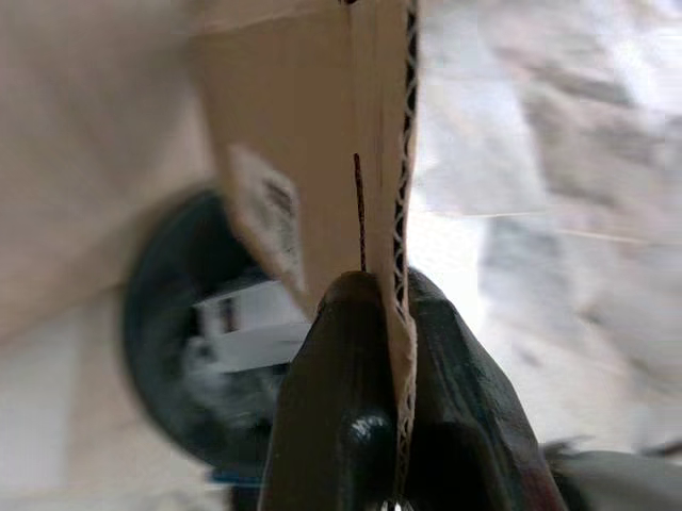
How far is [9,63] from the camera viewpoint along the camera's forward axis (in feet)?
0.693

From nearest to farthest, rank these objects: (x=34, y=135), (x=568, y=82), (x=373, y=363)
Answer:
1. (x=373, y=363)
2. (x=34, y=135)
3. (x=568, y=82)

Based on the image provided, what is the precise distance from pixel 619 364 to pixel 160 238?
2.727 feet

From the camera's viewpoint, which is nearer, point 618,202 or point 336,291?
point 336,291

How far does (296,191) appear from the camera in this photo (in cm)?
14.8

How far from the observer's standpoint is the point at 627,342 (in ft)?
2.677

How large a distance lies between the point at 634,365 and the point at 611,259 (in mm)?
207

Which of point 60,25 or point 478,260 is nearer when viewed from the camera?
point 60,25

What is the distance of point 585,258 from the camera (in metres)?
0.838

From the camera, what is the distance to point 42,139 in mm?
263

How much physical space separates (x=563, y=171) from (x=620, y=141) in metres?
0.186

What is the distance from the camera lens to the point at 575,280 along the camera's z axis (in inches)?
32.32

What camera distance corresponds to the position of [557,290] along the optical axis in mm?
808

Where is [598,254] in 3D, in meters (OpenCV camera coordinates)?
(0.501, 0.008, 0.846)

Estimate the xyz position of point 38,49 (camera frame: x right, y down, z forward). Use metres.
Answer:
(-0.153, -0.101, 0.214)

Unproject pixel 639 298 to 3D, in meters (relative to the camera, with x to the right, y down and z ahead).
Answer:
(0.582, 0.094, 0.843)

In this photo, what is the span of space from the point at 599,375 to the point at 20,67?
35.95 inches

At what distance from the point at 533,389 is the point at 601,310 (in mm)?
216

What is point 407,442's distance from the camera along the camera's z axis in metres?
0.061

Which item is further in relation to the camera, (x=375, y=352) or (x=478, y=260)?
(x=478, y=260)

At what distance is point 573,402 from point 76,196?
820mm

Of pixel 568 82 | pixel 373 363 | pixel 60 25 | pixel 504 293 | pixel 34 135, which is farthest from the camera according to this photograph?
pixel 568 82

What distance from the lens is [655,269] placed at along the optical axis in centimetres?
86.8
